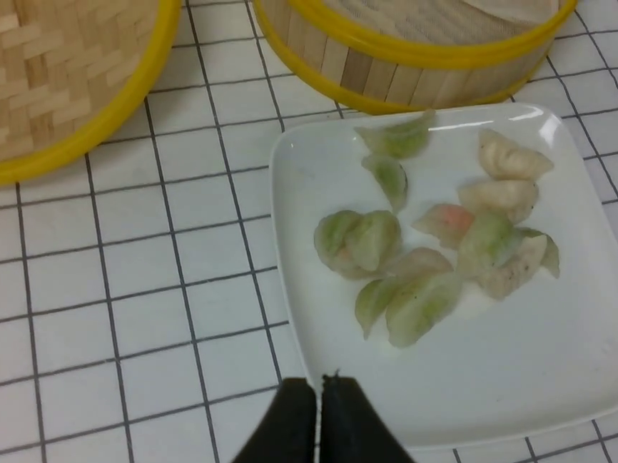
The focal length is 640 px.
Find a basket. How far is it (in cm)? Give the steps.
Location: (385, 73)
Edges: (280, 57), (544, 57)
Size in pixels = 544 - 280 = 264 px
True size ≈ 20.2 cm
Distance from the camera = focal length * true size / size in pixels = 640 * 20.2 / 264 = 49.0 cm
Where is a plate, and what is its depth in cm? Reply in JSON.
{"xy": [534, 362], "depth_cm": 42.3}
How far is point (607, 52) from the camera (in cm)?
55.6
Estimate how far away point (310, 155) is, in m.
0.46
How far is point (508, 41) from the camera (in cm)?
45.1
